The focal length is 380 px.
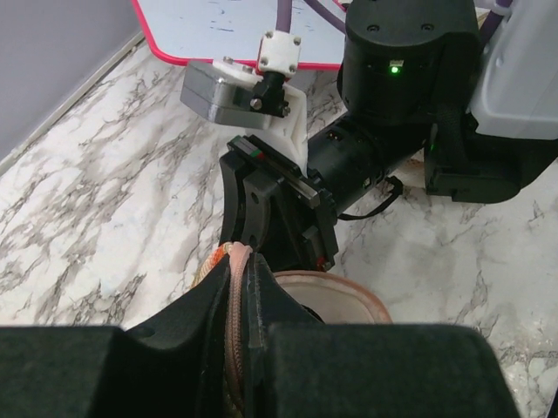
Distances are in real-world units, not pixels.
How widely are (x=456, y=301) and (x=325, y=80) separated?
0.326m

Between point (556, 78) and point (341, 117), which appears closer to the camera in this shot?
point (556, 78)

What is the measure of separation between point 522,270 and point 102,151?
1.742 feet

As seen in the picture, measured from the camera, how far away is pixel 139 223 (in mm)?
456

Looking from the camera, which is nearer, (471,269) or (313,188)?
(313,188)

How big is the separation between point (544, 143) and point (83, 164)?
1.749ft

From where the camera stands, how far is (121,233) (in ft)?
1.489

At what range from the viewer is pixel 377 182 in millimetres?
273

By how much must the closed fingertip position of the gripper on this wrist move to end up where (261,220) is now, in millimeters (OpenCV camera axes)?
(5, -13, 76)

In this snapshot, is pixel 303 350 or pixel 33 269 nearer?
pixel 303 350

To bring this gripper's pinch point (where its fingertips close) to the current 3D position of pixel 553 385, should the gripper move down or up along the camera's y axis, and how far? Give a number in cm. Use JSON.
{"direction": "down", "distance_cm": 11.9}

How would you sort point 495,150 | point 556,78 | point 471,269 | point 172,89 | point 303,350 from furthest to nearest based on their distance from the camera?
point 172,89
point 471,269
point 495,150
point 556,78
point 303,350

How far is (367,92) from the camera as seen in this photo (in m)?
0.224

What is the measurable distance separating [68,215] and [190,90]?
0.375 metres

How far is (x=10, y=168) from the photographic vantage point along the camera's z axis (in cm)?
56.6

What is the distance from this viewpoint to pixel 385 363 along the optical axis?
32 millimetres

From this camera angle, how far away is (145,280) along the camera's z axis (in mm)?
415

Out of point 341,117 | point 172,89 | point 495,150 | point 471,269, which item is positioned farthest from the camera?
point 172,89

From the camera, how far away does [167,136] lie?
52.5 centimetres

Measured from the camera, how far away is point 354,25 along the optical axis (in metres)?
0.203

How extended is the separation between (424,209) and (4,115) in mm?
618

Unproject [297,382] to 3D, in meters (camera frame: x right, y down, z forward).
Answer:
(0.001, 0.014, 0.030)

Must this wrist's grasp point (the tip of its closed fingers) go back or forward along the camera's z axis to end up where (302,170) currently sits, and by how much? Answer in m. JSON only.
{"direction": "forward", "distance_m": 0.071}

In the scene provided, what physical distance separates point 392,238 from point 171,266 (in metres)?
0.241

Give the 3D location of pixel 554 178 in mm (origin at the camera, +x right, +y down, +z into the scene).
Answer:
(277, -31, 393)

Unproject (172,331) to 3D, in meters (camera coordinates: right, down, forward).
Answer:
(-0.021, 0.024, 0.071)

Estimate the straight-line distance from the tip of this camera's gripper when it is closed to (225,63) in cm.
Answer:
10.8
